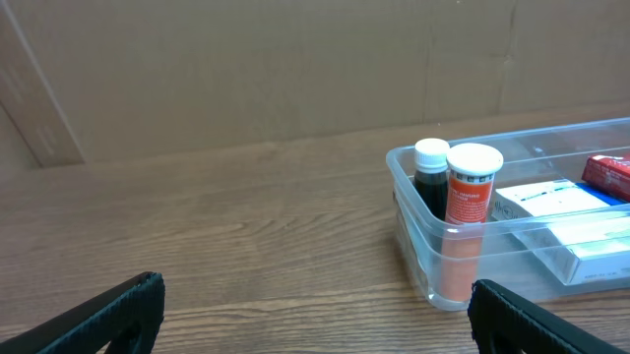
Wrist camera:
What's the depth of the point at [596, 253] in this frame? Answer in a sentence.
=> The range from the camera to the point at [596, 253] is 24.7 centimetres.
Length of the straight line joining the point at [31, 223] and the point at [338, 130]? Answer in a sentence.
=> The Euclidean distance from the point at [31, 223] to the point at [338, 130] measures 50.8 centimetres.
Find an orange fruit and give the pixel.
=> This image doesn't seem to have an orange fruit in it.
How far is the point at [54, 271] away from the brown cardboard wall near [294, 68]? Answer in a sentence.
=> distance from the point at [54, 271] to the brown cardboard wall near [294, 68] is roughly 44.7 centimetres
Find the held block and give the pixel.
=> I can't find the held block in this picture.
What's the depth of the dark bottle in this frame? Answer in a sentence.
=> In camera coordinates, the dark bottle has a depth of 28.0 centimetres.
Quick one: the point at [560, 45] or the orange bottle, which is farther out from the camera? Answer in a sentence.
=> As for the orange bottle and the point at [560, 45], the farther away is the point at [560, 45].
